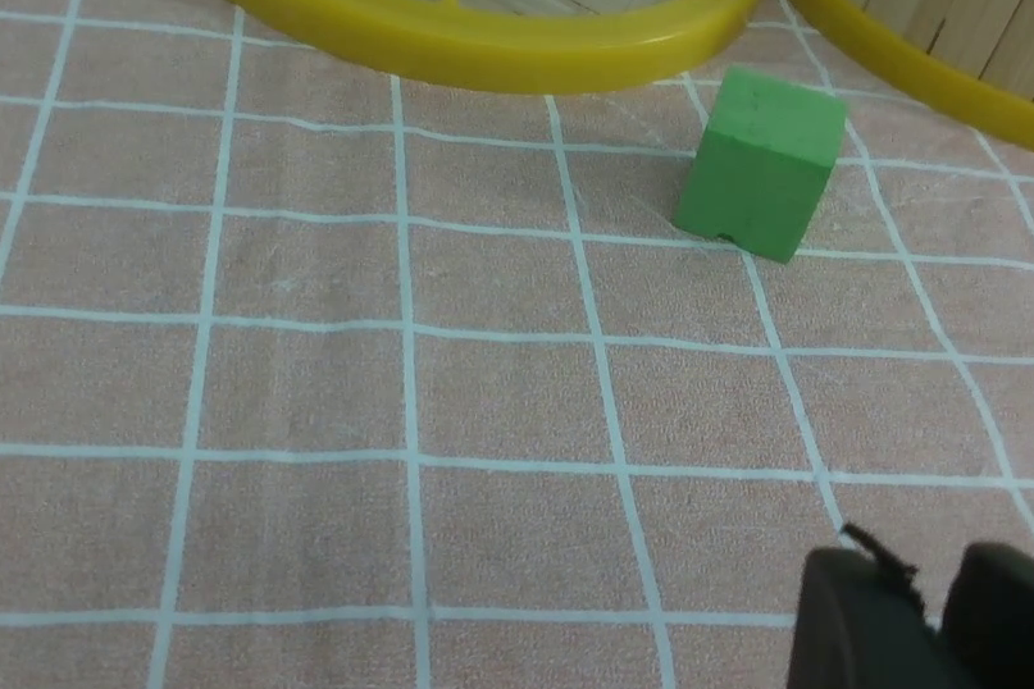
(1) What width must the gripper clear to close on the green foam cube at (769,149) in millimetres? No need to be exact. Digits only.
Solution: 33
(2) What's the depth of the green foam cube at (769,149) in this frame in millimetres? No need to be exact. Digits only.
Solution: 289
